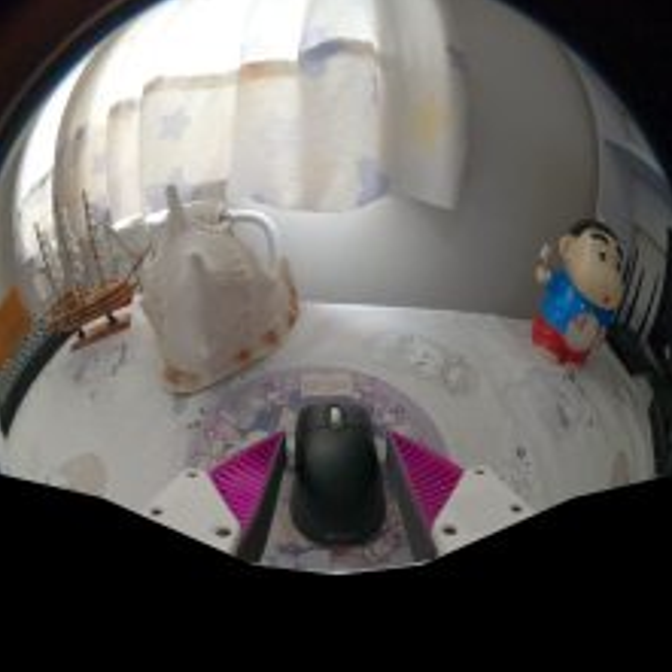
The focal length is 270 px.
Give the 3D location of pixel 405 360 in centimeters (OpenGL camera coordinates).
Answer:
(8.0, -2.8, -29.7)

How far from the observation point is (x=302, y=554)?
0.136 meters

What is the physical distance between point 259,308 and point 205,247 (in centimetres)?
9.0

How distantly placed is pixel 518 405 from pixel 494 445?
68 mm

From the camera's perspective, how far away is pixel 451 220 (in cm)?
51.1

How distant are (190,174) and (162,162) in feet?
0.267

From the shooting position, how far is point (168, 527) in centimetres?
5.5

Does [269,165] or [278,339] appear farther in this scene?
[269,165]

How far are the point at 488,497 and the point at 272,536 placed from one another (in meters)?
0.150

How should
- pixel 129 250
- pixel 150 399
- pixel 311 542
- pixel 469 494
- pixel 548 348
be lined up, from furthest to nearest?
pixel 548 348, pixel 129 250, pixel 150 399, pixel 311 542, pixel 469 494

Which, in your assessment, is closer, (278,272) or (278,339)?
(278,339)

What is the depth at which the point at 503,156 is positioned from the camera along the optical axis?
0.385 meters

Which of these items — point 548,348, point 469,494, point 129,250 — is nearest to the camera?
point 469,494

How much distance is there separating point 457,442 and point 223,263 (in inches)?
10.69

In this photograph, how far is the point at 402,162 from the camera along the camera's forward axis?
0.423 metres

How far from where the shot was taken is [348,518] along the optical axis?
0.138 m

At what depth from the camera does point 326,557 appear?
13.5cm

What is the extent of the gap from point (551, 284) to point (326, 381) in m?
0.329

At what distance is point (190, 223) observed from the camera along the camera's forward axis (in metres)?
0.219

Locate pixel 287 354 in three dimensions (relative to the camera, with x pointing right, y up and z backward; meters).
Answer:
(-0.055, -0.021, -0.297)

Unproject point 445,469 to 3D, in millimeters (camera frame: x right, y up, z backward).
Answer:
(49, -61, -102)

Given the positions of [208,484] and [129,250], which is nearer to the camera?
[208,484]

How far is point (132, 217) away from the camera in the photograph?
1.468 feet
